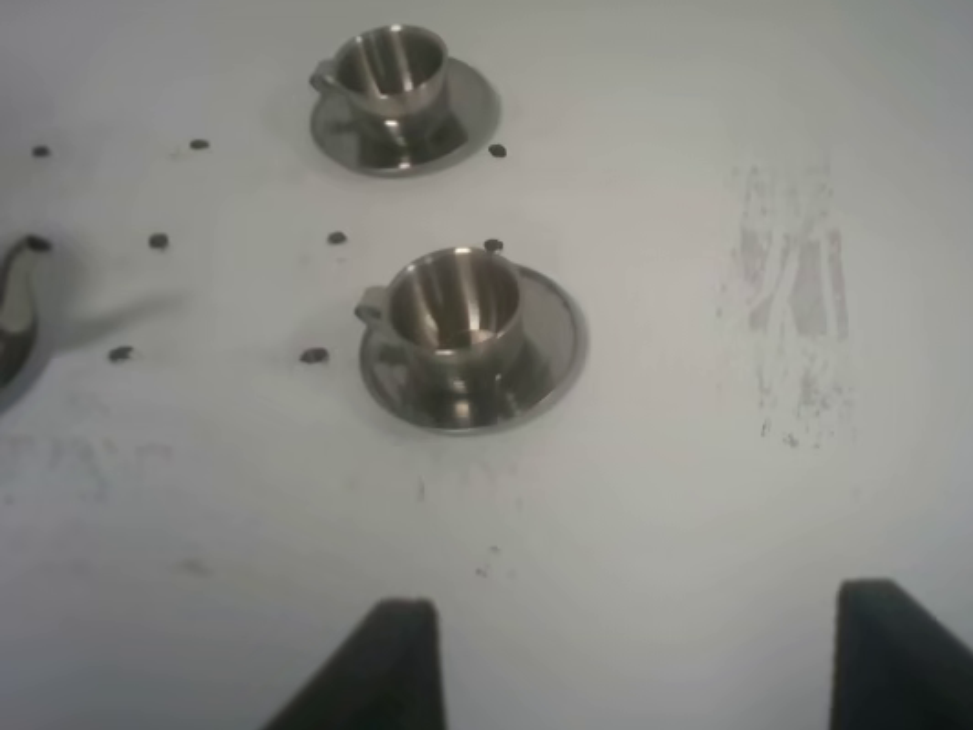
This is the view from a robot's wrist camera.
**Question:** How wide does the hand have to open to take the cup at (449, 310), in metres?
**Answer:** Approximately 0.058 metres.

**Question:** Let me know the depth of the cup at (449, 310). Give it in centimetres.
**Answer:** Approximately 46.5 centimetres.

